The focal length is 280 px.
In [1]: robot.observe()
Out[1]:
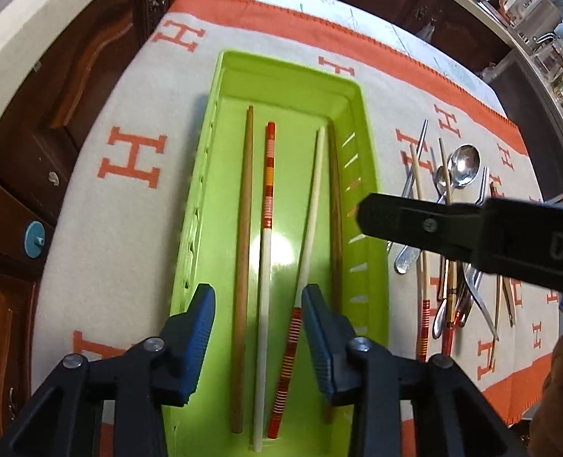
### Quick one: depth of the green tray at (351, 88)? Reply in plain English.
Looks like 21.1 cm.

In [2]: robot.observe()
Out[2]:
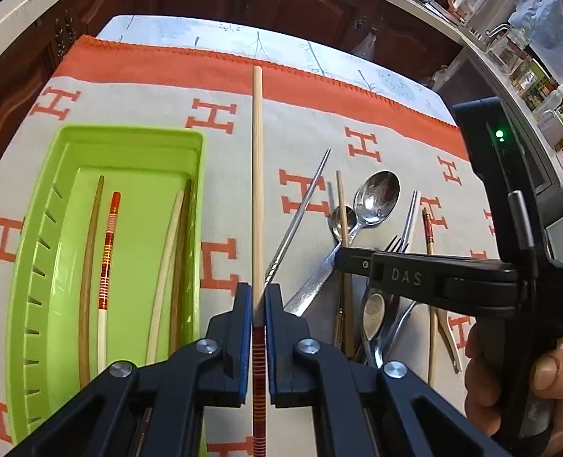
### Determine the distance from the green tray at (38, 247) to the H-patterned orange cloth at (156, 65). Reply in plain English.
~24.6 cm

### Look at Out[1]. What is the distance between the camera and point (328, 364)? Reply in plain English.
7.6 cm.

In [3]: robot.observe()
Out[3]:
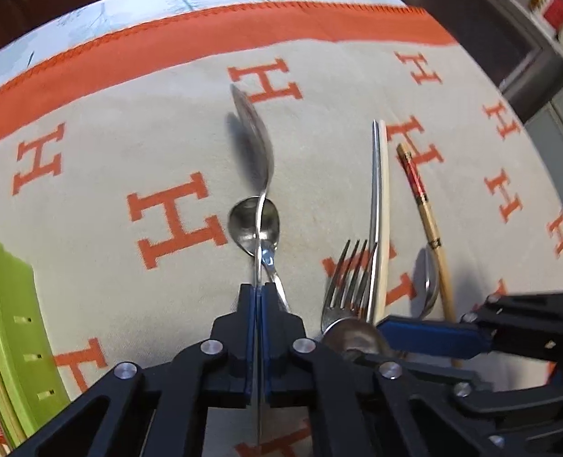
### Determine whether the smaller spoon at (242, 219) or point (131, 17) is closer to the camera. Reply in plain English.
The smaller spoon at (242, 219) is nearer.

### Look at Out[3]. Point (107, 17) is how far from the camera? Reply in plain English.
The depth is 19.6 cm.

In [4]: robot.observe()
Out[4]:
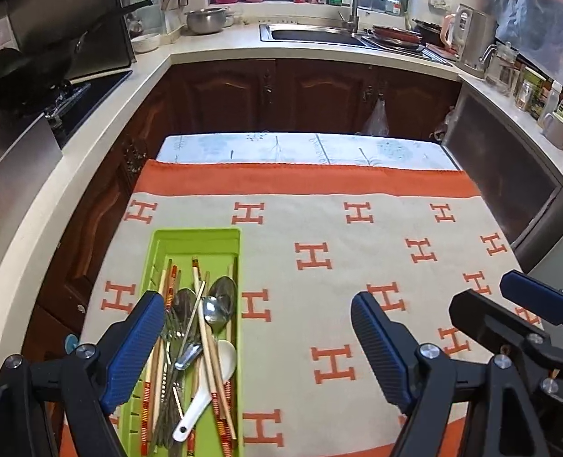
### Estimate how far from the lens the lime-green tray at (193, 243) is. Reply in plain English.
Depth: 36.2 cm.

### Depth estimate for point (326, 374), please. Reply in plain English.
Point (326, 374) sits about 28.3 cm away.

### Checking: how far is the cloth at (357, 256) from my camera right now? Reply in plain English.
38.9 cm, roughly.

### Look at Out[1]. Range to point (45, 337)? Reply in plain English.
Maybe 12.2 cm.

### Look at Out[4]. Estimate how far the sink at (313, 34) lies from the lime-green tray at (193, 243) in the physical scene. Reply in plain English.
That's roughly 109.2 cm.

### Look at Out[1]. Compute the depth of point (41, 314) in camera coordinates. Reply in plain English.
Close to 12.5 cm.

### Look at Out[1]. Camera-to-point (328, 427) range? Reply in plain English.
Close to 16.1 cm.

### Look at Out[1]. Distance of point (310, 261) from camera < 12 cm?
No.

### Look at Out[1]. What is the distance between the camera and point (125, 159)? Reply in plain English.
The camera is 17.5 cm from point (125, 159).

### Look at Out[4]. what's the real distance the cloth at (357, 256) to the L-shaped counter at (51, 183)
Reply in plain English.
I'd say 47.4 cm.

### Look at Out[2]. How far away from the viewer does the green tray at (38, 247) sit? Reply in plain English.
13.3 cm, roughly.

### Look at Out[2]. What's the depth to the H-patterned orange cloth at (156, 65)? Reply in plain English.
Maybe 26.6 cm.

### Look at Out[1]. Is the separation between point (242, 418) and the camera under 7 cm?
No.

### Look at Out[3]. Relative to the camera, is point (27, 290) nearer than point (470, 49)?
Yes.

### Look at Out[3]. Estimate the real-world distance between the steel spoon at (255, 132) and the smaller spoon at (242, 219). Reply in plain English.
About 5.3 cm.

